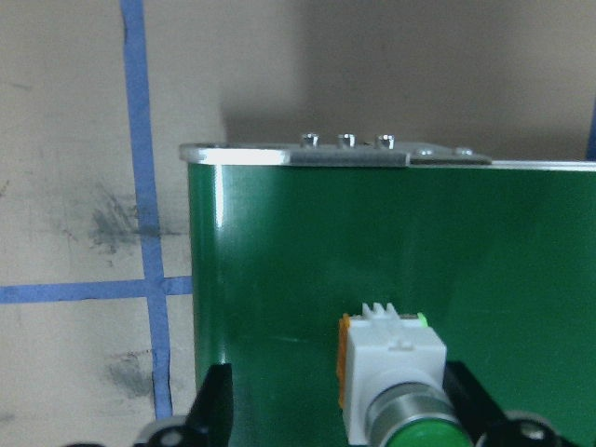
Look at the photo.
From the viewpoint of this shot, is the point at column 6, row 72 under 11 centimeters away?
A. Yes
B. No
B. No
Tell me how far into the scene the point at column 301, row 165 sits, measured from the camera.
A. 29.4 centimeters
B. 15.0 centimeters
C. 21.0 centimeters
B. 15.0 centimeters
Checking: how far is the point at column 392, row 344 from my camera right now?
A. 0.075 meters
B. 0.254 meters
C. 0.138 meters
C. 0.138 meters
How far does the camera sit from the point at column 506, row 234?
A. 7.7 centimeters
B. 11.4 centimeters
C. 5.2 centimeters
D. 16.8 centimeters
D. 16.8 centimeters
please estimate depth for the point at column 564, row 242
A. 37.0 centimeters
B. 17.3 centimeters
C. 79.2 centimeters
B. 17.3 centimeters
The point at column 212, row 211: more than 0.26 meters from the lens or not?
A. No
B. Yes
A. No
